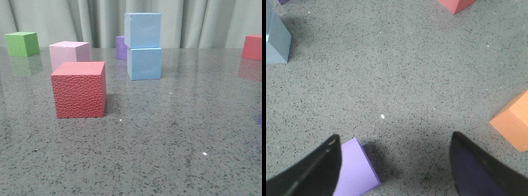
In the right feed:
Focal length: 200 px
### Let me check the distance from the spot at (x=465, y=172) to the spot at (x=285, y=172). Answer in centimetres. Answer in JSON.
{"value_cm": 7.8}

### Let me check the distance from the lilac cube at pixel (x=355, y=169) to the orange cube at pixel (x=513, y=123). Answer in centimetres. Answer in JSON.
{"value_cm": 21.1}

### Let me check the distance from the spot at (x=408, y=24) to the spot at (x=427, y=179). Answer in centimetres. Answer in JSON.
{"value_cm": 28.0}

